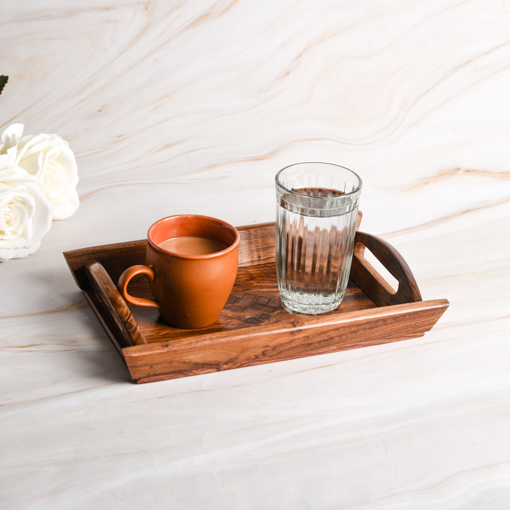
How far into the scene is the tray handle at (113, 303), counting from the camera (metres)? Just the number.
0.649
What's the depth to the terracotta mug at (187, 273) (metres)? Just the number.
0.646
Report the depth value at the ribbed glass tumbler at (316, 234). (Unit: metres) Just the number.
0.686
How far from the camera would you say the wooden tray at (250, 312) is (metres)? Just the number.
0.709
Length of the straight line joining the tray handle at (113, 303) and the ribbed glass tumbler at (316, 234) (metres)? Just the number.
0.171
